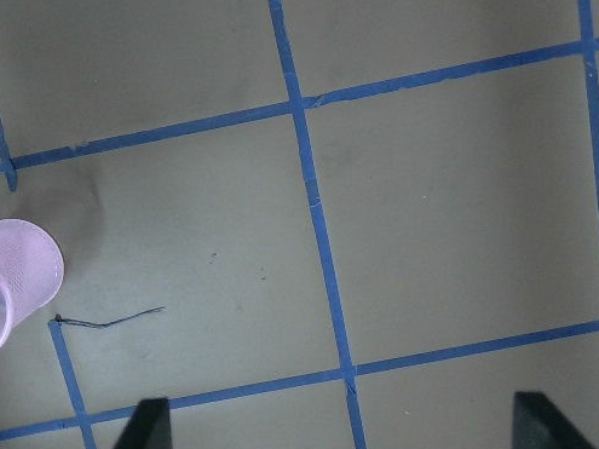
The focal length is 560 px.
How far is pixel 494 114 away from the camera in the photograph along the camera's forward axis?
17.95 inches

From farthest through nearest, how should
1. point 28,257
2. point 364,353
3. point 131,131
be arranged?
1. point 364,353
2. point 131,131
3. point 28,257

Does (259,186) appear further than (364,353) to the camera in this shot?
No

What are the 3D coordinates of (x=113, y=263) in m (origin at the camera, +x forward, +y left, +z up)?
(0.486, 0.161, -0.033)

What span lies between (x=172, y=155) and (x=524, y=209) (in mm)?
298

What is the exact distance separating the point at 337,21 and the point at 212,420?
14.36 inches

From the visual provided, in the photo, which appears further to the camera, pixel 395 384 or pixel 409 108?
pixel 395 384

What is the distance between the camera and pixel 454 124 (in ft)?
1.50

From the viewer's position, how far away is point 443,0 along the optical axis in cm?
43.6

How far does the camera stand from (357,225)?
18.79 inches

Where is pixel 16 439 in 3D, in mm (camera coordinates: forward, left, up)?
(524, 262, -199)

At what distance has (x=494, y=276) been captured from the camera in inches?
19.17

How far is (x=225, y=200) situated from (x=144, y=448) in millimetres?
357

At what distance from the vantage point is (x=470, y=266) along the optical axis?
48.5 centimetres

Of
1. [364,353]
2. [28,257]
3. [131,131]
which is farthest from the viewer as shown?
[364,353]

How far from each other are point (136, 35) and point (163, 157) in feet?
0.33

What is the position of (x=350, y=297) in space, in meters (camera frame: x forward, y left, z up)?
(0.492, -0.044, -0.063)

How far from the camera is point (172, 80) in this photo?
0.45m

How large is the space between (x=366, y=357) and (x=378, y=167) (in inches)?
6.68

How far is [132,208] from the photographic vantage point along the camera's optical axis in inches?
18.69

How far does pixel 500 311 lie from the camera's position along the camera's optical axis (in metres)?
0.49

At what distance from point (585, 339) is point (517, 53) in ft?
0.84

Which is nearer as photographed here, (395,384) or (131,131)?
(131,131)
